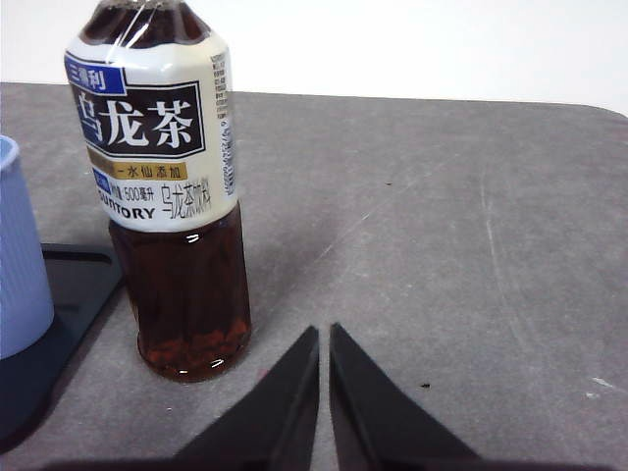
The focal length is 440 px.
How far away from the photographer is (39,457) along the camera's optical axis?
0.678 ft

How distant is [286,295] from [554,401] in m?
0.174

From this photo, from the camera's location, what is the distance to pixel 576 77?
0.661m

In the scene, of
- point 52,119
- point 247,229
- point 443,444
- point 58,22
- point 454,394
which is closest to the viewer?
point 443,444

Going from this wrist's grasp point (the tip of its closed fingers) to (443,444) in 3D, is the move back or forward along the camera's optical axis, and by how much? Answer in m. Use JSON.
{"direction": "back", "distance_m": 0.054}

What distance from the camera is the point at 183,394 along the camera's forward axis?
24.0 cm

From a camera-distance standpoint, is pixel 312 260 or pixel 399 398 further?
pixel 312 260

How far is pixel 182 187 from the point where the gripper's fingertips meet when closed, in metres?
0.095

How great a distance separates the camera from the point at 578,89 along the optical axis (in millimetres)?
672

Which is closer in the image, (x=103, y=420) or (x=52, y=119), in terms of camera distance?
(x=103, y=420)

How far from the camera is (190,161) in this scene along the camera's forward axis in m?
0.177

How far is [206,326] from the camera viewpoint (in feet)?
0.758

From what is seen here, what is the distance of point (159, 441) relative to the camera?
218 millimetres

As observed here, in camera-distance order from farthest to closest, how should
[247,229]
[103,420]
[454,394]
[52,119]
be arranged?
[52,119], [247,229], [454,394], [103,420]

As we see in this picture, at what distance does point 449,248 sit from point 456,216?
0.176 ft

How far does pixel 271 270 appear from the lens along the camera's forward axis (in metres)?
0.332

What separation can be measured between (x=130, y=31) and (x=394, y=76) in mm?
569

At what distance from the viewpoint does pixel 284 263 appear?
34.0 centimetres

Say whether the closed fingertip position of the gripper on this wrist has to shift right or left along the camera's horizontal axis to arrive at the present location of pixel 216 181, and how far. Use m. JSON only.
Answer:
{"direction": "left", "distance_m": 0.047}

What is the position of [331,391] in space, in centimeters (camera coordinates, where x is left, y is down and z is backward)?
(-0.2, 4.0, -11.4)

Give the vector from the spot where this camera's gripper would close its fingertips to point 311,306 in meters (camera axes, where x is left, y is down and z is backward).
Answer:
(0.008, 0.020, -0.178)

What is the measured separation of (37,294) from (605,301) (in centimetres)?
36.9

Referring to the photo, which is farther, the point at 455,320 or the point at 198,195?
the point at 455,320

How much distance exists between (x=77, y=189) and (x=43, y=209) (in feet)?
0.115

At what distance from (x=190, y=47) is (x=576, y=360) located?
0.891ft

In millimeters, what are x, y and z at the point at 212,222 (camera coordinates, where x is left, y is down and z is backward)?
(49, -5, -200)

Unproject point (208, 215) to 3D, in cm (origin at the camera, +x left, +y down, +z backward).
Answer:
(5.0, -0.8, -19.6)
